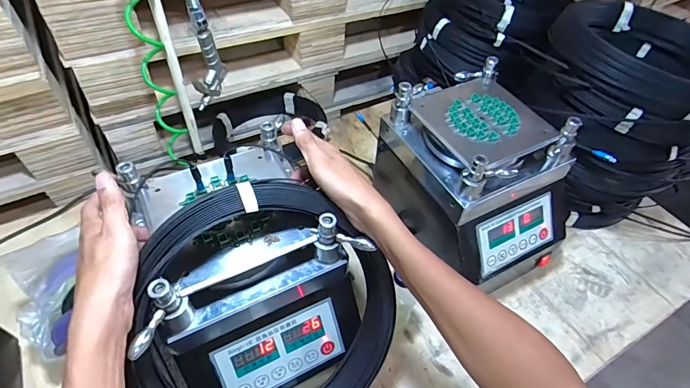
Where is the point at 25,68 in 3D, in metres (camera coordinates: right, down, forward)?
(-0.560, -0.219, 0.721)

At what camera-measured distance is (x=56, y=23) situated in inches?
27.34

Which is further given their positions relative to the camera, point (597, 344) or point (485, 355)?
point (597, 344)

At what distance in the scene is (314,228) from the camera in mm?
451

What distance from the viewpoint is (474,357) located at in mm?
376

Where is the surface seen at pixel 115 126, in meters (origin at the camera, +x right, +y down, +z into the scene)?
(-0.479, -0.141, 0.853)

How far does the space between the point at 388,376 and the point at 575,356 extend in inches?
12.50

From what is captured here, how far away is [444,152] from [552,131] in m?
0.17

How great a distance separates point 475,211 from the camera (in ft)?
1.88

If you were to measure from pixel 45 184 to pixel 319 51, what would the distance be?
0.69m

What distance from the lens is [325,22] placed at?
36.87 inches

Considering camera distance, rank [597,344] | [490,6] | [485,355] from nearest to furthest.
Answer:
[485,355] < [597,344] < [490,6]

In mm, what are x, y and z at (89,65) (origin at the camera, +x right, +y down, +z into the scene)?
(-473, -237, 759)

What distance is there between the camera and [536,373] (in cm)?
34.5

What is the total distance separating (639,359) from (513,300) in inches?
43.10

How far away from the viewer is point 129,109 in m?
0.85

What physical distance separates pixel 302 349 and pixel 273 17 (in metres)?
0.71

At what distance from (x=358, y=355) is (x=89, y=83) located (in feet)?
2.32

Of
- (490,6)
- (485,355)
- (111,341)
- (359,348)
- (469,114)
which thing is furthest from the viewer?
(490,6)

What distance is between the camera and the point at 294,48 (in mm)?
965

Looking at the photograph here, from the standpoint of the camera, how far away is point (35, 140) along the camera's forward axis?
2.679ft

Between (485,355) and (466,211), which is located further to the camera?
(466,211)

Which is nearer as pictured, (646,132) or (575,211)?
(646,132)
